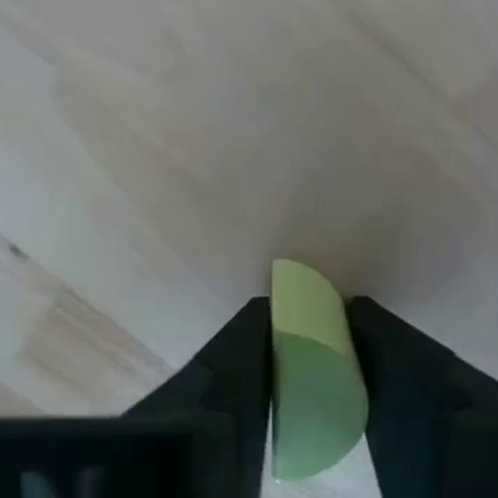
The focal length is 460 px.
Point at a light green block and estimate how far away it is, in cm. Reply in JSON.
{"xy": [310, 371], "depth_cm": 8.2}
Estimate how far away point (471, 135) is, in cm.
8.3
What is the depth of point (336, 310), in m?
0.093
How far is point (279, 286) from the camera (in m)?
0.093
